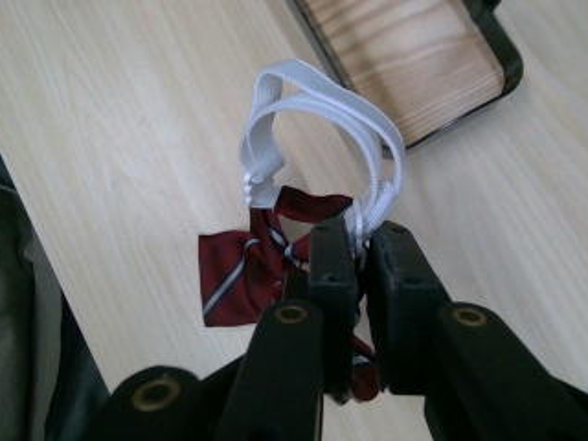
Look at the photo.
Given point column 469, row 146 and point column 419, row 320, return the one farther from the camera. Reply in plain English.
Point column 469, row 146 is more distant.
Given point column 19, row 203 and point column 399, row 289, return the one farther from the camera. Reply in plain English.
Point column 19, row 203 is more distant.
Given point column 489, row 50 and point column 392, row 373, return the one farther from the camera. Reply in plain English.
Point column 489, row 50 is more distant.
